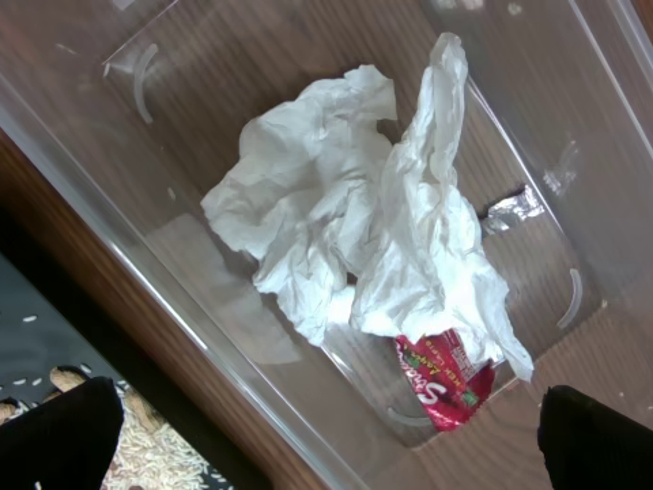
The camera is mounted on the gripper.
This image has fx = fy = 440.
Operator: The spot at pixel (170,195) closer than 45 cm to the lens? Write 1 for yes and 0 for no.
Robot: 1
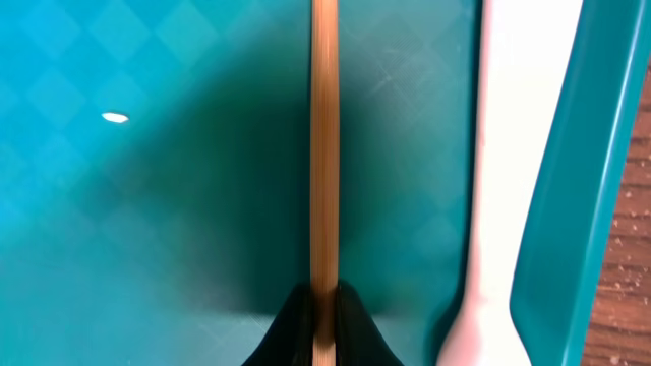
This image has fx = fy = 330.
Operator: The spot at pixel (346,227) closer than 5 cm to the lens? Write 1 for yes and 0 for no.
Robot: 0
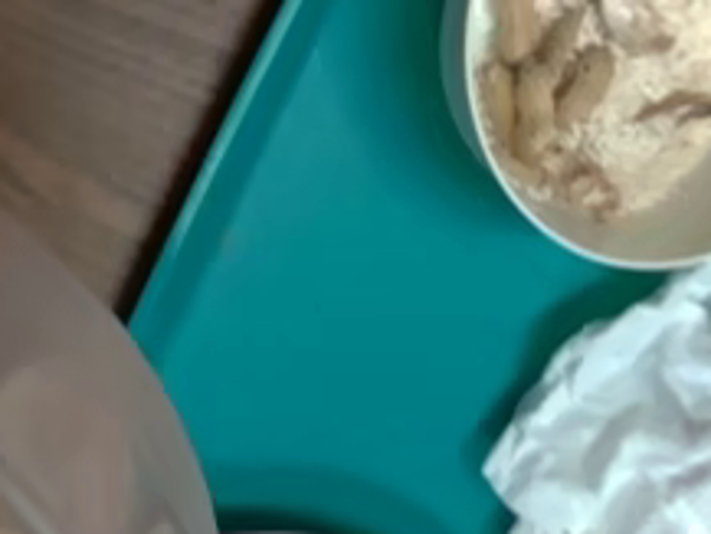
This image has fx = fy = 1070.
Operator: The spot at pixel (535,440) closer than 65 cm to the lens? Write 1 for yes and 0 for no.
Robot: 1
